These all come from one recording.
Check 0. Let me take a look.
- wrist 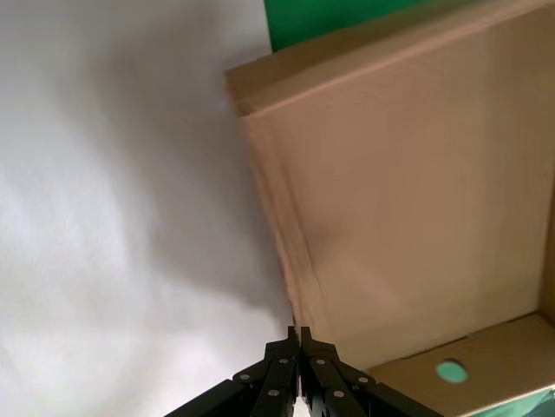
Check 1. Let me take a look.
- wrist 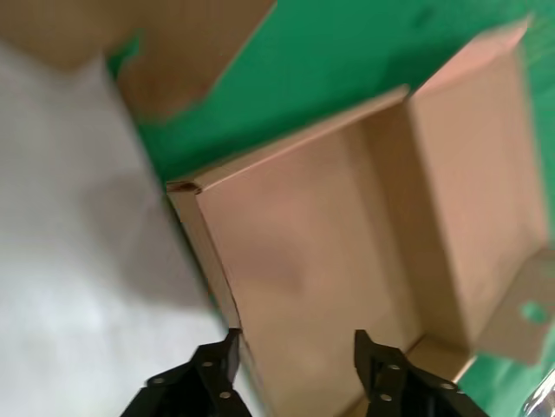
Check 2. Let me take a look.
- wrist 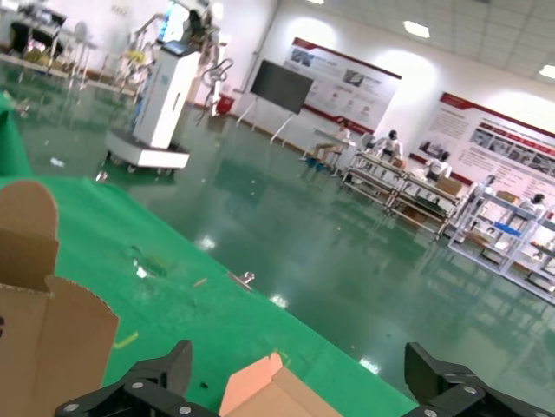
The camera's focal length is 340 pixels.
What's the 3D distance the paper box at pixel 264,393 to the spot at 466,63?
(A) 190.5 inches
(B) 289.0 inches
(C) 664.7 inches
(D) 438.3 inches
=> (B)
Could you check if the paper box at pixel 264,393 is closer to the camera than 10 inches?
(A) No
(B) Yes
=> (A)
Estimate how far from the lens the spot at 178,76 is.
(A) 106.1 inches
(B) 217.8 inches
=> (A)
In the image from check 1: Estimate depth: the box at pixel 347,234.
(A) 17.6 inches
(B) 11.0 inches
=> (B)
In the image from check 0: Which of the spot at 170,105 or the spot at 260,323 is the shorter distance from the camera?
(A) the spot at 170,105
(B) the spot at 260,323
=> (A)
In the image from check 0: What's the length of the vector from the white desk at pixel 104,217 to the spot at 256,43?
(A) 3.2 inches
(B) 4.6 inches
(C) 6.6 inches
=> (B)
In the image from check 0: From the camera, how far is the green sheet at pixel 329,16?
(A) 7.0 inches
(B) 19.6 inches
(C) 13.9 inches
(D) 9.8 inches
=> (A)
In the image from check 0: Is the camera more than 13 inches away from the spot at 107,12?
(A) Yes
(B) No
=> (B)
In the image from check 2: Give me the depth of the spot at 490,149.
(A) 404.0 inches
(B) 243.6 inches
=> (B)
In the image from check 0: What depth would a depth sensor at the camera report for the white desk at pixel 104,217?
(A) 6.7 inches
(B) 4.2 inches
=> (A)
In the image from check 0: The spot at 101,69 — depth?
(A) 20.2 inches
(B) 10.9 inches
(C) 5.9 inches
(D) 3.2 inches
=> (C)
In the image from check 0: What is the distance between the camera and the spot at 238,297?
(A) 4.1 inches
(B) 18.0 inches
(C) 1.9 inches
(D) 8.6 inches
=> (D)
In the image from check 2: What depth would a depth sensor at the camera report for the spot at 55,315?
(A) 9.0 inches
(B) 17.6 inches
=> (A)
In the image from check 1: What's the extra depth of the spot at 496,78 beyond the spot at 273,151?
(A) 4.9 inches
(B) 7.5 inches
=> (A)
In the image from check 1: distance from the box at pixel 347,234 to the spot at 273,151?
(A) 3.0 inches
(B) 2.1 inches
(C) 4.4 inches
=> (C)
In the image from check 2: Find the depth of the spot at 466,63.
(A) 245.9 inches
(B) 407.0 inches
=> (A)
